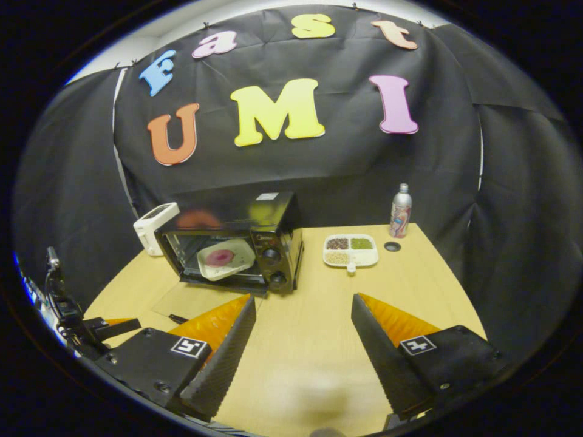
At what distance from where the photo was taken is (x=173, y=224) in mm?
443

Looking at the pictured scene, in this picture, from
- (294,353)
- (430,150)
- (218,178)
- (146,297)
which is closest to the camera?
(294,353)

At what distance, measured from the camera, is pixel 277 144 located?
676mm

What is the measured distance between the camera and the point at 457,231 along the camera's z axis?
0.642 m

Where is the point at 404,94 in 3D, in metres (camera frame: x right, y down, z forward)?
(0.409, -0.527, 0.485)

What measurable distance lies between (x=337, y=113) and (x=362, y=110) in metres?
0.093

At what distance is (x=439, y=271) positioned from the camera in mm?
384

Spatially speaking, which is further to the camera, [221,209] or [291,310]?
[221,209]

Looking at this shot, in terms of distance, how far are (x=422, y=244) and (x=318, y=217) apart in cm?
41.2

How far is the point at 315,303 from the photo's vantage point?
387mm

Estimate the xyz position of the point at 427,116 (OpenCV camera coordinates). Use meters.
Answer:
(0.504, -0.443, 0.499)

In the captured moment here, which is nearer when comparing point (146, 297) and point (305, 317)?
point (305, 317)

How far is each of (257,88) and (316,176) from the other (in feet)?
1.573

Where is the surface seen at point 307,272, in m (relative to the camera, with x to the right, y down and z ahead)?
(0.042, 0.160, 0.494)

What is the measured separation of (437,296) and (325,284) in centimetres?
27.9

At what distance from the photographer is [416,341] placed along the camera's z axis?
0.197ft

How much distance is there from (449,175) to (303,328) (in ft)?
2.580

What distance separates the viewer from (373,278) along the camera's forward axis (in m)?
0.425

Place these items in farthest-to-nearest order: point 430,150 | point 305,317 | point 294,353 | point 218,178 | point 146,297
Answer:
1. point 218,178
2. point 430,150
3. point 146,297
4. point 305,317
5. point 294,353

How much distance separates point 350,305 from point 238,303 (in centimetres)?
31.8

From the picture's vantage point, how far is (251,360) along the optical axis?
26.3cm

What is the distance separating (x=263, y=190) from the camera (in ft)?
2.486
